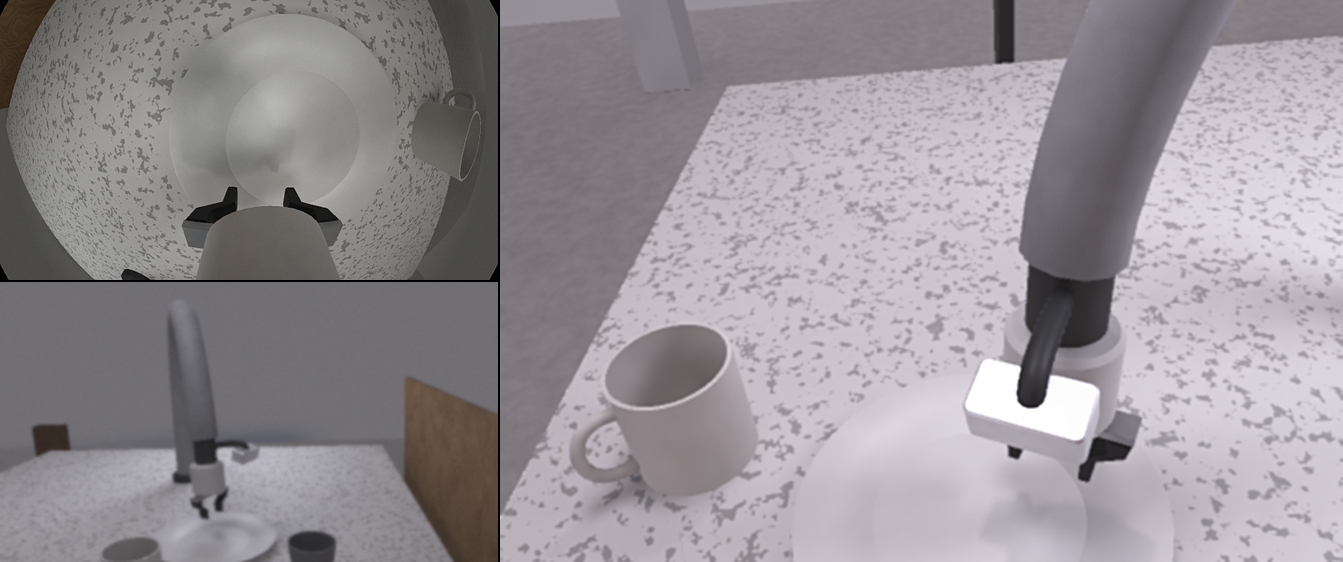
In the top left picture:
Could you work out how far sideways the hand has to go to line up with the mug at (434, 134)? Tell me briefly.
Just about 8.5 inches right.
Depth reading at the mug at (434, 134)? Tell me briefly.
Close to 4.9 inches.
